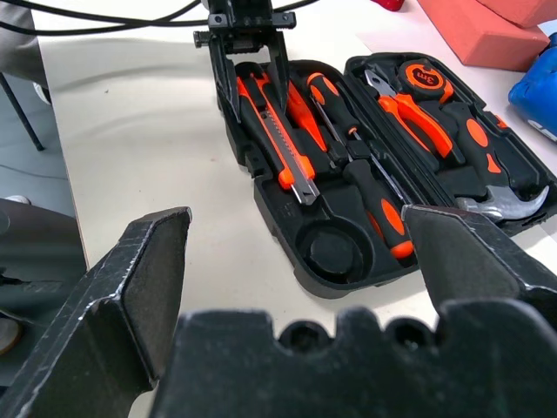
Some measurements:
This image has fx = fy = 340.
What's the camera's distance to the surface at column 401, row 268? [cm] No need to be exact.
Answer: 24
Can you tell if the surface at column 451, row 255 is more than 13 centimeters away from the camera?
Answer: no
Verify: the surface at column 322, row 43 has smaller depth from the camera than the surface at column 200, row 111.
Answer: no
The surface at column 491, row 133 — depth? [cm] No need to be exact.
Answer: 35
